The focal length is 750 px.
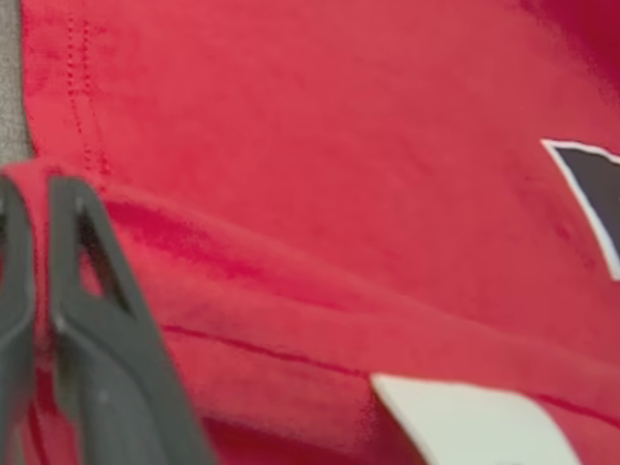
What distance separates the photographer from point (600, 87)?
0.25 m

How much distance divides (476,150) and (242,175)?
0.225ft

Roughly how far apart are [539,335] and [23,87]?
128 mm

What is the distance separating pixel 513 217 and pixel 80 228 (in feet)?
0.47

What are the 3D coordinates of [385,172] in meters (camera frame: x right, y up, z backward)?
(0.018, 0.015, -0.202)

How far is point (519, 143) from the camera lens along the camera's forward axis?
0.745ft

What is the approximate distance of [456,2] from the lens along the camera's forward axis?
0.25m

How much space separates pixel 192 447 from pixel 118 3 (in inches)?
5.93

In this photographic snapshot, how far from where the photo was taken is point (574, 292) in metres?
0.21

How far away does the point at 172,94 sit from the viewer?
185 millimetres

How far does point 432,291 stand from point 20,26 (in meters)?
0.11

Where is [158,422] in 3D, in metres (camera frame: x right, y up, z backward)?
(-0.013, -0.016, -0.068)

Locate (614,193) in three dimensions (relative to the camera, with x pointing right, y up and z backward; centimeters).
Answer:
(7.6, 1.2, -23.0)

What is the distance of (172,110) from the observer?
0.18m

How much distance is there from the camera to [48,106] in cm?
16.9

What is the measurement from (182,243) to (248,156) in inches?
2.13

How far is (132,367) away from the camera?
0.238 ft

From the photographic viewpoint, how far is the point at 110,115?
17.3 cm
